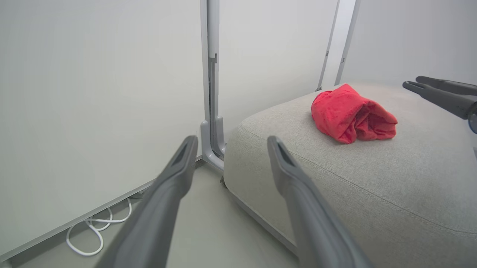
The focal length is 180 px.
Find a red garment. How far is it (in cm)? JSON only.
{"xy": [350, 117], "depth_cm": 36.6}
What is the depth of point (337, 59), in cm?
134.9
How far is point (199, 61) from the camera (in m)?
0.647
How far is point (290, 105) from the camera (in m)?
0.613
